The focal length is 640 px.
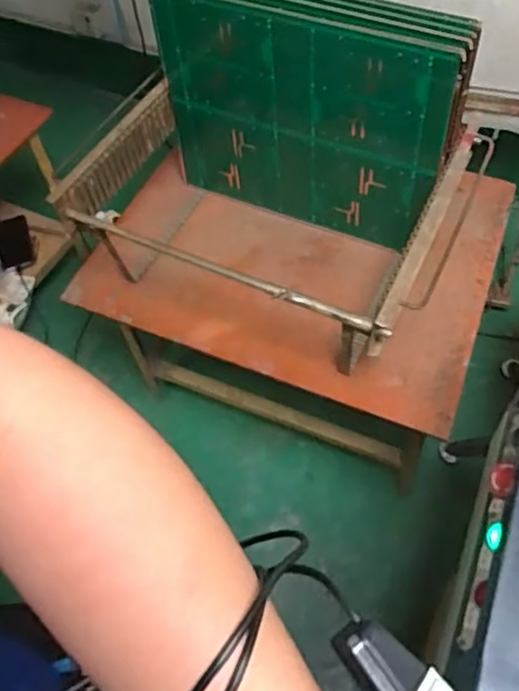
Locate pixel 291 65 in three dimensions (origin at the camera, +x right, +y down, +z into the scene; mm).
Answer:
(45, -400, 847)

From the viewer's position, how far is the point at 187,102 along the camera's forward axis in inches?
40.22

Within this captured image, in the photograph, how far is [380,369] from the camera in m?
0.959

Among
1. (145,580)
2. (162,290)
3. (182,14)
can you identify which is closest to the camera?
(145,580)

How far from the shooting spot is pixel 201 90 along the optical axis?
0.987 m

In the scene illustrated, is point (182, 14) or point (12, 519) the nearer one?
point (12, 519)

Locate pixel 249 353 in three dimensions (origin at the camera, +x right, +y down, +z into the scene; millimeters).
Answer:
(-13, 3, 1003)

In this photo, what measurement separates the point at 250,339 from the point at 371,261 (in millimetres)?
246

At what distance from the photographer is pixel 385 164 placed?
0.913 metres

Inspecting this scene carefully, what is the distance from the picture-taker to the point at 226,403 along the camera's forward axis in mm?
1379

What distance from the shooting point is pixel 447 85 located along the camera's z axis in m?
0.752

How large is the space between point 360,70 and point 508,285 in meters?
0.992

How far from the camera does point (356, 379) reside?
3.169 ft

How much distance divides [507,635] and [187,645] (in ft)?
1.056

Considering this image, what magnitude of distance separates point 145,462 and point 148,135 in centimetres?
85.3

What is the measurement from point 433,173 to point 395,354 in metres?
0.273

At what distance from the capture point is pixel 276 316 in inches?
39.58

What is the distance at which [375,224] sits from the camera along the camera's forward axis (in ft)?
3.385

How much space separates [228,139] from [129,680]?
0.911 meters

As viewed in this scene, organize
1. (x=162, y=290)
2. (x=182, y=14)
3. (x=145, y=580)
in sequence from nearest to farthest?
(x=145, y=580), (x=182, y=14), (x=162, y=290)

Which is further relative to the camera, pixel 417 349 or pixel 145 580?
pixel 417 349

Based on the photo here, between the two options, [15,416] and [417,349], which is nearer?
[15,416]

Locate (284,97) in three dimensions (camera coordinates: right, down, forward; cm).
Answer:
(3.9, -37.6, 90.5)
